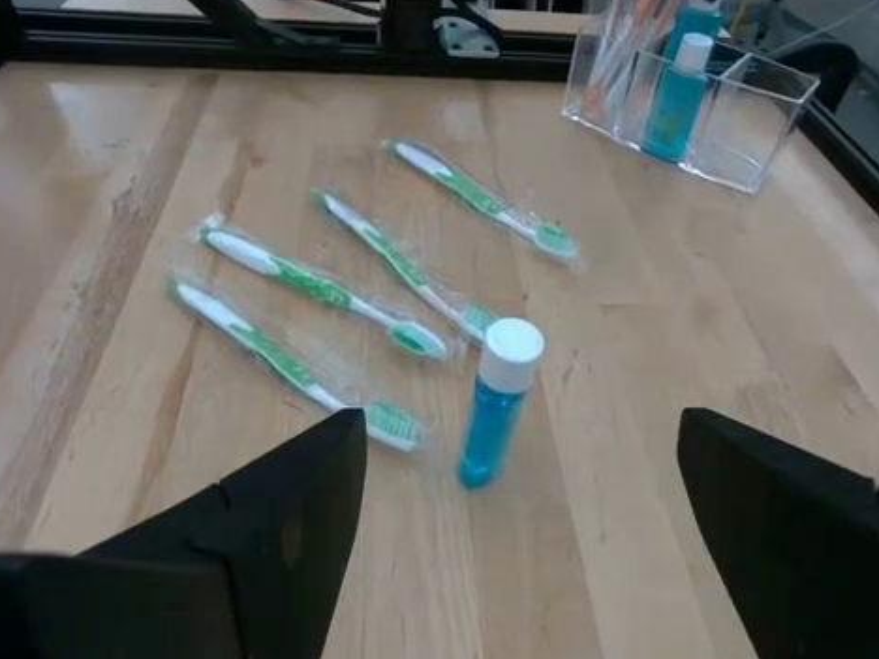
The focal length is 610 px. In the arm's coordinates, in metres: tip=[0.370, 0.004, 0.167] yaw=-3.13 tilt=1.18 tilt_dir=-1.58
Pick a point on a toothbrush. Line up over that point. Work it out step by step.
Toothbrush: at (224, 239)
Going straight down, the gripper lands: below the picture
Offset right in the picture ≈ -0.153 m
Offset up in the picture ≈ 0.242 m
Picture right, in the arm's axes = (cos(yaw), sin(yaw)) = (cos(-3.13), sin(-3.13)) = (-1.000, -0.012)
Picture up, in the arm's axes = (-sin(yaw), cos(yaw)) = (0.012, -1.000)
Move = offset right * picture right + offset up * picture up = -0.153 * (-1.000, -0.012) + 0.242 * (0.012, -1.000) = (0.156, -0.240) m
Target = tip + move = (0.370, 0.004) + (0.156, -0.240) = (0.526, -0.236) m
Distance to move = sqrt(0.156^2 + (-0.240)^2) = 0.286 m
Lined up before moving (within 0.02 m)? 0.286 >= 0.02, so no
